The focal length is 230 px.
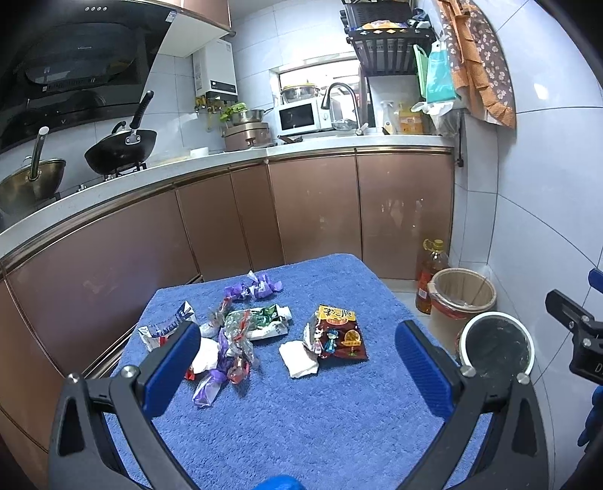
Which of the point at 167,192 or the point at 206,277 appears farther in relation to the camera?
the point at 206,277

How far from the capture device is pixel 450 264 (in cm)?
93.2

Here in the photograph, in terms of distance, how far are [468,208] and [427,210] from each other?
0.770 feet

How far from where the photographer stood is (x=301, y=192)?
3.665 feet

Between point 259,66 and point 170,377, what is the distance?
1965 mm

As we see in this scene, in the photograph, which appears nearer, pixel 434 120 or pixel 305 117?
pixel 434 120

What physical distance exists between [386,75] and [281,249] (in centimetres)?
133.2

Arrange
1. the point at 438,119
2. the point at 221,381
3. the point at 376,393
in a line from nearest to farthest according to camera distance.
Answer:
the point at 376,393
the point at 221,381
the point at 438,119

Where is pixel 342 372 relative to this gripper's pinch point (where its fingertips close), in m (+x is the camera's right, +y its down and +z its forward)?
(0.064, 0.136, 0.169)

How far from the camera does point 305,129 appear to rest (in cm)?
143.7

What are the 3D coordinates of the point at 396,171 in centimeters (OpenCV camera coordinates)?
(43.1, -36.2, 90.8)

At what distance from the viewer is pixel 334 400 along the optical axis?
257 mm

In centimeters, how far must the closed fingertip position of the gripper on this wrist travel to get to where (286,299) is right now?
35.9

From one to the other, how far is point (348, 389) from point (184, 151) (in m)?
1.476

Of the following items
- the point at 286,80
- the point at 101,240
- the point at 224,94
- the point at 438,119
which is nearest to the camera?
the point at 101,240

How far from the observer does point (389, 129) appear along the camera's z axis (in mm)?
1230

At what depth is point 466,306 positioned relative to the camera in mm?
584

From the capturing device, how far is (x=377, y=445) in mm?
185

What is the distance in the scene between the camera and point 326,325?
13.18 inches

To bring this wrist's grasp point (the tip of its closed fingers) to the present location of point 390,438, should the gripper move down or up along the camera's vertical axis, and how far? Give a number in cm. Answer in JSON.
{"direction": "down", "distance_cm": 18.0}

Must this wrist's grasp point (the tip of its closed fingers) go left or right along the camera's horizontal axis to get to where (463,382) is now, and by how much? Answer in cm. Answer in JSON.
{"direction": "right", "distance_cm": 5.8}

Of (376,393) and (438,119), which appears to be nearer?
(376,393)

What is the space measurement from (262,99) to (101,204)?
1.503m

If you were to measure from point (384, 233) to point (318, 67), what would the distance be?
1377 millimetres

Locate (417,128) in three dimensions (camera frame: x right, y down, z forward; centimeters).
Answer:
(73.1, -76.8, 112.7)

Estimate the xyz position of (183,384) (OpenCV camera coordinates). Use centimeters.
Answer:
(-18.4, 21.0, 29.5)

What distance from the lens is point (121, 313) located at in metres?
0.458
